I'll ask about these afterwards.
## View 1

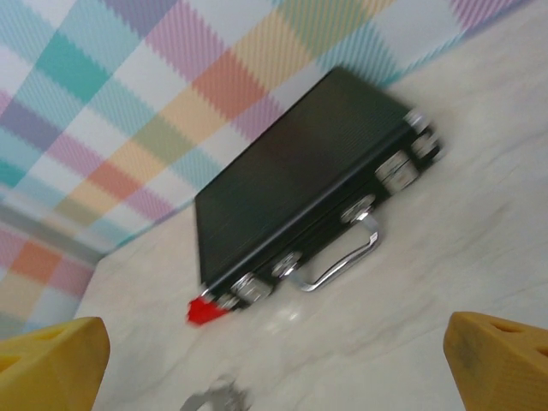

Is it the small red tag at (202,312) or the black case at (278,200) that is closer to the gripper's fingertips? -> The black case
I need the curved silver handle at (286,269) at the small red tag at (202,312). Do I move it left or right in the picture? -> Left
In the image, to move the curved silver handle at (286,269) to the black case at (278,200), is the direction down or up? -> Up
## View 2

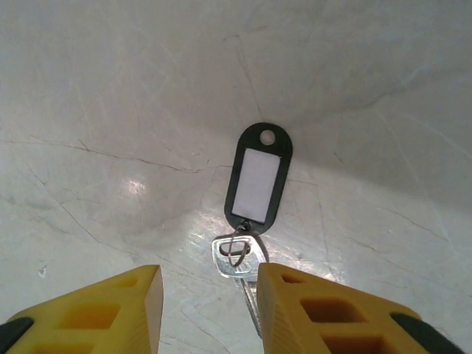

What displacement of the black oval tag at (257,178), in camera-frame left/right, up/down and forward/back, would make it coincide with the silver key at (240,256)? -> 0.6 cm left, 3.6 cm down and 1.1 cm forward
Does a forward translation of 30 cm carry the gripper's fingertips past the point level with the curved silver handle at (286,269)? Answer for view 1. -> Yes
